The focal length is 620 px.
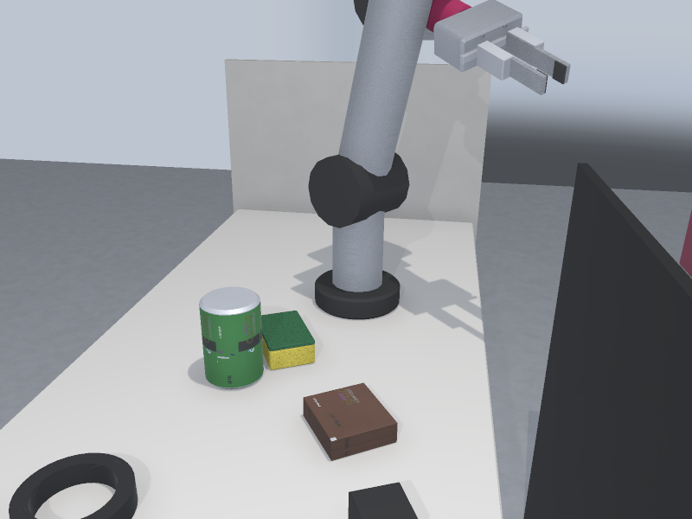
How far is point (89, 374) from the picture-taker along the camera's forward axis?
793 mm

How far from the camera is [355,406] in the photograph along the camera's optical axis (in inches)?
27.17

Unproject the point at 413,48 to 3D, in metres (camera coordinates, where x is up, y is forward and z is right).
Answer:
(0.273, 0.799, 0.088)

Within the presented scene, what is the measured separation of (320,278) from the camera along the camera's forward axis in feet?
3.272

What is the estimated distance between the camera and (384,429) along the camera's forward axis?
660 millimetres

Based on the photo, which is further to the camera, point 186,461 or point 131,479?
point 186,461

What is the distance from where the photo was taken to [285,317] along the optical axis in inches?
34.26

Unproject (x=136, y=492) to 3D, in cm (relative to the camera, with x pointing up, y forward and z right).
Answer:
(-22.1, 58.5, -19.9)

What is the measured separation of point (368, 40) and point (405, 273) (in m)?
0.445

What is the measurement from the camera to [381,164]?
0.875 metres

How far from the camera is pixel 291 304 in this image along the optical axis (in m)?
0.990

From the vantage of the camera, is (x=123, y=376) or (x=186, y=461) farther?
(x=123, y=376)

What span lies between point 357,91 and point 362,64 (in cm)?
3.5

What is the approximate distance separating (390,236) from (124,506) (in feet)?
2.742

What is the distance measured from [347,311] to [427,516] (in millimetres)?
401

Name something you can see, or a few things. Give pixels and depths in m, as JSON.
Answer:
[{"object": "box", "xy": [349, 420], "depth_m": 0.667}, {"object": "can", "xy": [232, 337], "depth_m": 0.735}, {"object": "sponge", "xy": [286, 340], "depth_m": 0.811}]

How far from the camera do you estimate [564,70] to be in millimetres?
688
